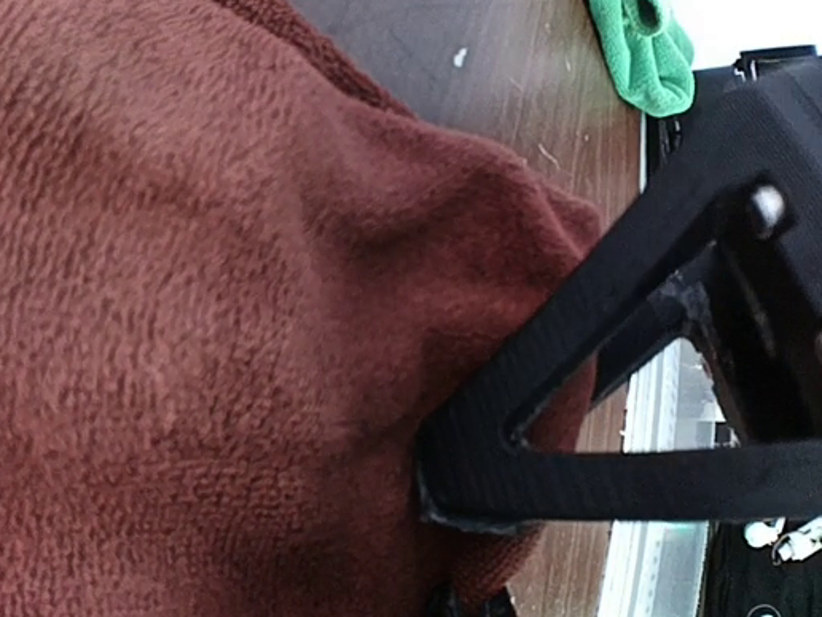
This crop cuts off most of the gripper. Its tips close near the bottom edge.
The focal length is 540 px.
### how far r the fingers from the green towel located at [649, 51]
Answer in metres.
0.279 metres

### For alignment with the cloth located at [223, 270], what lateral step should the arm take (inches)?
left by 1.1 inches

